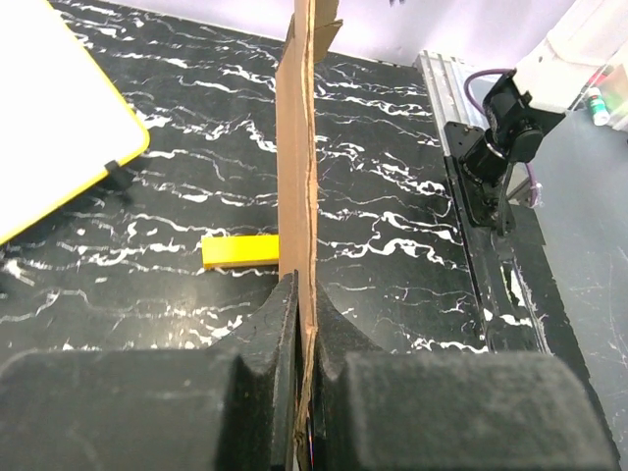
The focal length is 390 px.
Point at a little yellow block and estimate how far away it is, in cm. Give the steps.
Location: (234, 250)
Opposite edges: (239, 235), (241, 265)
Apparent span = sqrt((241 - 239)^2 + (265 - 235)^2) = 30 px
Actual span ≈ 3.3 cm
Depth = focal length * actual span / apparent span = 390 * 3.3 / 30 = 42.9 cm
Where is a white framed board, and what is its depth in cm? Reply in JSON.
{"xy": [69, 123], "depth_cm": 38.2}
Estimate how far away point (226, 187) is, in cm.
45.7
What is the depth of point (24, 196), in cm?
35.2
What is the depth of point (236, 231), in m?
0.430
